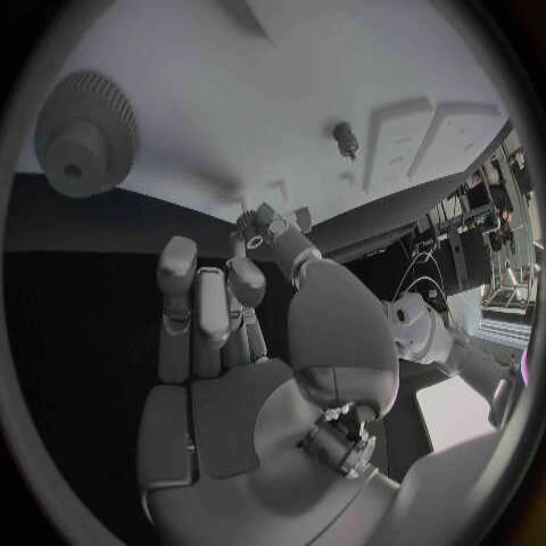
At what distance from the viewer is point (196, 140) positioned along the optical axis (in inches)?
2.74

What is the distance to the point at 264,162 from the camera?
103 mm

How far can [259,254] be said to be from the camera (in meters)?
0.358

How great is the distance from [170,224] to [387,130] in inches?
8.38

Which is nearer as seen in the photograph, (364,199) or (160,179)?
(160,179)

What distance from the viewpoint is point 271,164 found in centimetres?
10.7

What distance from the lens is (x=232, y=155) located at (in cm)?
8.9

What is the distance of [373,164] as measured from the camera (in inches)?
4.39

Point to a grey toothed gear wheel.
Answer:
[85,135]

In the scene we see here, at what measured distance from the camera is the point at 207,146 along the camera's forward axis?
7.6 cm

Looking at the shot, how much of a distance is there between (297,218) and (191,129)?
0.152 metres

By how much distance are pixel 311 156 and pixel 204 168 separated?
8.1 cm

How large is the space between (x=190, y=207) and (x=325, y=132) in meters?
0.122

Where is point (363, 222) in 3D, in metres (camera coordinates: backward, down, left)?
(-0.332, -0.101, -0.237)

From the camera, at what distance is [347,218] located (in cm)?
28.6

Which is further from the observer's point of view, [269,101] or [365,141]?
[365,141]

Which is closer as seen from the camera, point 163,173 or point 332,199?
point 163,173

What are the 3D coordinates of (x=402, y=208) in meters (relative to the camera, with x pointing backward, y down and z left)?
(-0.281, -0.127, -0.331)
